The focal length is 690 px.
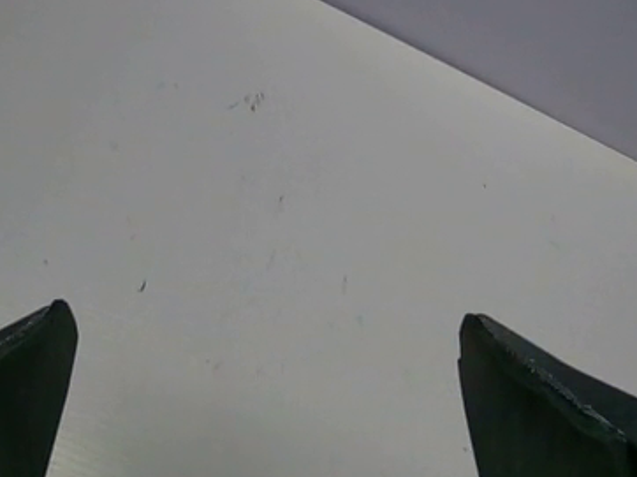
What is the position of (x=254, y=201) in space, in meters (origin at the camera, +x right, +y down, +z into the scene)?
(-0.054, -0.031, 0.573)

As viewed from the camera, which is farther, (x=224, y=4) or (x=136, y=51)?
(x=224, y=4)

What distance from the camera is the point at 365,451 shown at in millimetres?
507

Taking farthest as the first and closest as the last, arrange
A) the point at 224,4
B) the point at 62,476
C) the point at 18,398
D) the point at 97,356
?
1. the point at 224,4
2. the point at 97,356
3. the point at 62,476
4. the point at 18,398

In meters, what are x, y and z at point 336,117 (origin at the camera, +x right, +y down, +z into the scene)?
(0.017, -0.115, 0.656)

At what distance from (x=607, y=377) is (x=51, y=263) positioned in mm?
491

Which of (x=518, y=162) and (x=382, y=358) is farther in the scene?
(x=518, y=162)

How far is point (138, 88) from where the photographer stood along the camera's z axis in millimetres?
580

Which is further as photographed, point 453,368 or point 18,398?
point 453,368

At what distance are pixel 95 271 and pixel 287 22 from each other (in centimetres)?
33.9

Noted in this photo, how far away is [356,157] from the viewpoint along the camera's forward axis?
2.101 feet

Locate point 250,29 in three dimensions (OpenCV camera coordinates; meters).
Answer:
(-0.066, -0.203, 0.666)

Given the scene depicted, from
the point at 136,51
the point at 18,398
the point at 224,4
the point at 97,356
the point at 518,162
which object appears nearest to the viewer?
the point at 18,398

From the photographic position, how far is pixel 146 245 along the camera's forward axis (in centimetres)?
51.5

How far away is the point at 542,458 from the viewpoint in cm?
10.0

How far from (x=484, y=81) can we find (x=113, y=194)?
1.444ft

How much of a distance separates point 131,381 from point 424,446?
0.227 m

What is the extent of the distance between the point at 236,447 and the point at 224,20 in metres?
0.401

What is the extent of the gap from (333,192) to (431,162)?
12.3cm

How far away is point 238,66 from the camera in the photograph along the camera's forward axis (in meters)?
0.638

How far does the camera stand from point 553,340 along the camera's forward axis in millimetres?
630

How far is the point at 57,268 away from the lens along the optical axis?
47.9 centimetres

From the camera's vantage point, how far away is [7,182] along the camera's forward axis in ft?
1.622
